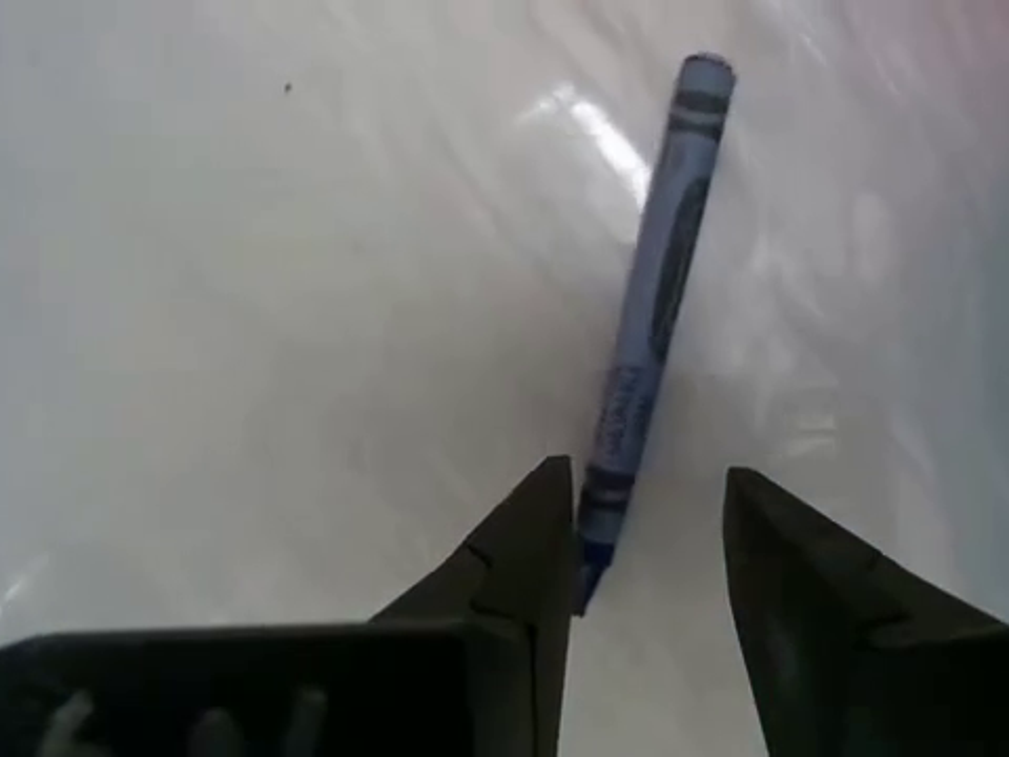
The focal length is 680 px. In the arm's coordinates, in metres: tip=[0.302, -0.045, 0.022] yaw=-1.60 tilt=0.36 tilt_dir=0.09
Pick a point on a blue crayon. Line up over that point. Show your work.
Blue crayon: pixel (648, 316)
Spot straight below the gripper: (652, 496)
Gap right in the image ≈ -0.001 m
Gap up in the image ≈ 0.029 m
Image right, in the arm's axes = (cos(yaw), sin(yaw)) = (cos(-1.60), sin(-1.60)) = (-0.029, -1.000)
Image up, in the arm's axes = (-sin(yaw), cos(yaw)) = (1.000, -0.029)
Move = gap right * image right + gap up * image up = -0.001 * (-0.029, -1.000) + 0.029 * (1.000, -0.029) = (0.029, 0.000) m
New position = tip + move = (0.302, -0.045) + (0.029, 0.000) = (0.331, -0.045) m
Length of the move = sqrt(0.029^2 + 0.000^2) = 0.029 m
Lined up to begin with (within 0.02 m)? 0.029 >= 0.02, so no
